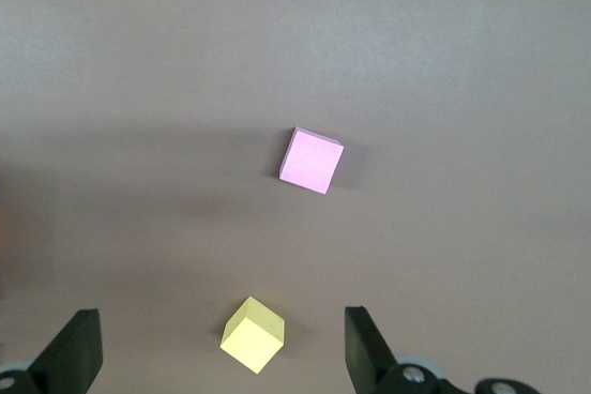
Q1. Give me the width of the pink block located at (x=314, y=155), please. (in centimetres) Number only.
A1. 6.0

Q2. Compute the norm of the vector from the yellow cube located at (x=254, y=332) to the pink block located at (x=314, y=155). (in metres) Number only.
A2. 0.248

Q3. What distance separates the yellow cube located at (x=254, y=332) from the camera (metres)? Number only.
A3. 0.545

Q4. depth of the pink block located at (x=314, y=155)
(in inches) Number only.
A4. 19.4

